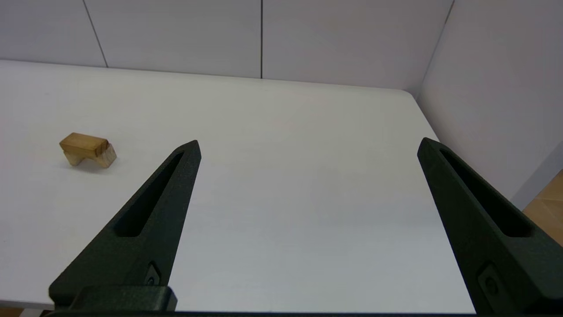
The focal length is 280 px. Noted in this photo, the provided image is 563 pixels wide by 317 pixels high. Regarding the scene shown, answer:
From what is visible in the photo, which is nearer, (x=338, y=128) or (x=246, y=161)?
(x=246, y=161)

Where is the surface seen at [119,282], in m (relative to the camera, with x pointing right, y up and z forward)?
(-0.037, -0.027, 0.064)

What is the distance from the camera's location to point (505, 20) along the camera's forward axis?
42.6 centimetres

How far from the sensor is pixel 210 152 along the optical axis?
48.2 centimetres

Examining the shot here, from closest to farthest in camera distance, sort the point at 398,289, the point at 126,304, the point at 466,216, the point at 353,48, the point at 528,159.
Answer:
the point at 126,304 → the point at 466,216 → the point at 398,289 → the point at 528,159 → the point at 353,48

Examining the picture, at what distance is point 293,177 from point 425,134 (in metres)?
0.300

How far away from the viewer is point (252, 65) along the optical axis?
67.9cm

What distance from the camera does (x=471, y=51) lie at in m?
0.501

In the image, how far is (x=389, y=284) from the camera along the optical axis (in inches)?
12.44

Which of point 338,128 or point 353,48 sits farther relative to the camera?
point 353,48

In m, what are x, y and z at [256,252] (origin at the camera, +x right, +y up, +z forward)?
(-0.031, -0.108, 0.340)

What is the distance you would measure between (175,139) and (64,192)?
0.590 ft

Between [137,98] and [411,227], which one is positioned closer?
[411,227]

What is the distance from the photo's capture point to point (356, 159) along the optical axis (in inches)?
19.12

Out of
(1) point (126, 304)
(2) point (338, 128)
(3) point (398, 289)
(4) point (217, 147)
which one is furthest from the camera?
(2) point (338, 128)

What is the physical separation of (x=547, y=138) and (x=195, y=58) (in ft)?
2.175

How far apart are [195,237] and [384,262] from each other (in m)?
0.231

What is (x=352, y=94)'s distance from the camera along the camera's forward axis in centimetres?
67.5

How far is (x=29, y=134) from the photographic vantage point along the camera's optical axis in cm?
50.1

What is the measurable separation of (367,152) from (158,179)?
450 millimetres

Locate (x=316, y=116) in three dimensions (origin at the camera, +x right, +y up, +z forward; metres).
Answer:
(0.073, 0.095, 0.589)

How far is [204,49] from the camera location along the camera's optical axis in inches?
25.89
